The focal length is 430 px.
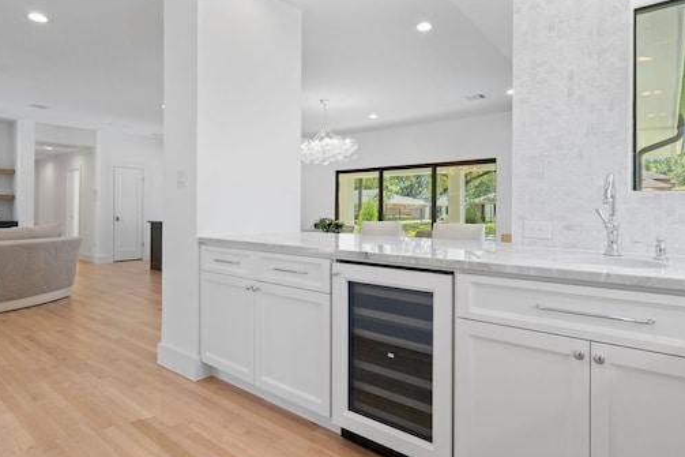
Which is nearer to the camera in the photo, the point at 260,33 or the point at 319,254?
the point at 319,254

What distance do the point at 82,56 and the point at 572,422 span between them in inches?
212

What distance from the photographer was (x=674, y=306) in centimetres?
114

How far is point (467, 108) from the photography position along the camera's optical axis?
6711 mm

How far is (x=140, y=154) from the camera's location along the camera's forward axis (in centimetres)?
917

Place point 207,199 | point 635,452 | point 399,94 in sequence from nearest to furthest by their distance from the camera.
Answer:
point 635,452 → point 207,199 → point 399,94

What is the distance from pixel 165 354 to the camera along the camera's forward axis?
3.03 m

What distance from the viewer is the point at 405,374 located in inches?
68.9

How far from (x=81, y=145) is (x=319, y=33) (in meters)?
6.64

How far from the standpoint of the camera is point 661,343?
3.81 feet

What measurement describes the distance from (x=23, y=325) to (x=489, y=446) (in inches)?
171

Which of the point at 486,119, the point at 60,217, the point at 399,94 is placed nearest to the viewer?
the point at 399,94

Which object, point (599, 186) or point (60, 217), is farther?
point (60, 217)

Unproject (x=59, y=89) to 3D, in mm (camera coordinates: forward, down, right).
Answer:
(5832, -1866, -3776)

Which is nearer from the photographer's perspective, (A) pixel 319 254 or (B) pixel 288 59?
(A) pixel 319 254

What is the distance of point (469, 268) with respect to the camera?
153 cm

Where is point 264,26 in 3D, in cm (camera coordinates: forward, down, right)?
(316, -151, -57)

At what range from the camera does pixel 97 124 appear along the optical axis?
26.4 ft

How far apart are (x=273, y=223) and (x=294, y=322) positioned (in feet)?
4.03

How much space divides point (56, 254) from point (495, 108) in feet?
20.8

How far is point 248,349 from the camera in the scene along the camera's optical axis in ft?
8.08

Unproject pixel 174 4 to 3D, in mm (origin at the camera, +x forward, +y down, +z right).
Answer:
(2915, -1525, -1135)

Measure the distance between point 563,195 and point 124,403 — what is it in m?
2.57
